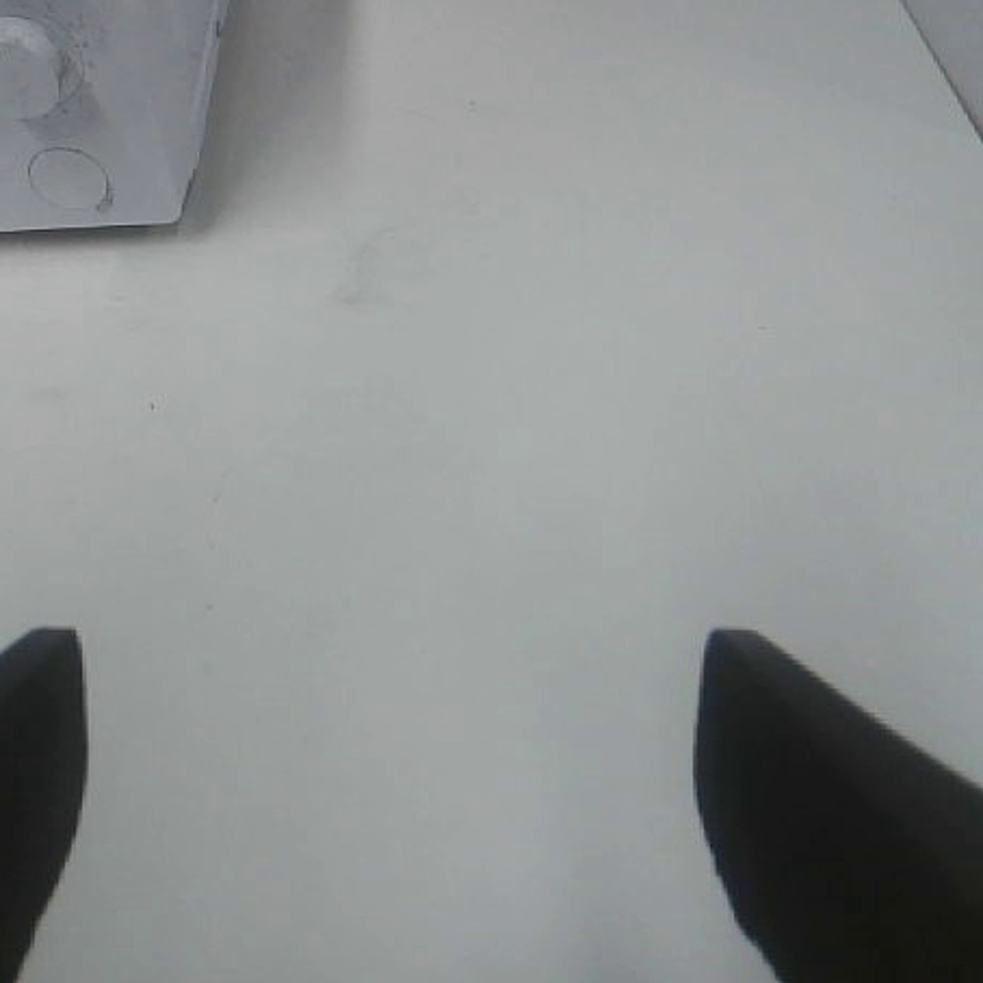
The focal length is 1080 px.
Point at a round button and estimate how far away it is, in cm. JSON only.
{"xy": [68, 174], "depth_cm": 49.6}
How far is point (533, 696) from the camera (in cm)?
36.8
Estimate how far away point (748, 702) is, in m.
0.107
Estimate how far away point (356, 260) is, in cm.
51.6
